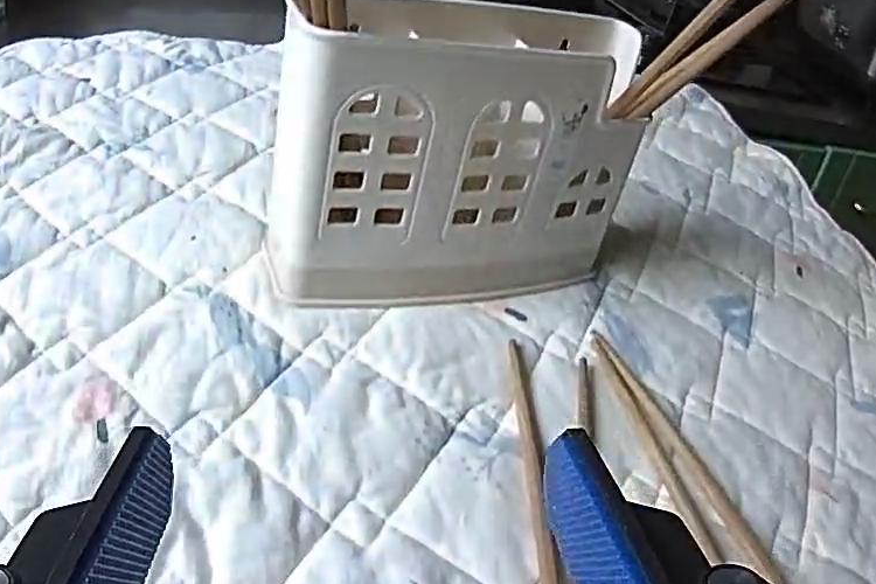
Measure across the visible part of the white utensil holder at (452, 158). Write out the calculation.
Actual span ≈ 15.6 cm
Edge pixels: (446, 301), (471, 2)
Span in the image = √((471 - 446)² + (301 - 2)²) = 300 px
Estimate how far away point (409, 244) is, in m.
0.353
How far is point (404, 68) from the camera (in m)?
0.292
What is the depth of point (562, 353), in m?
0.360
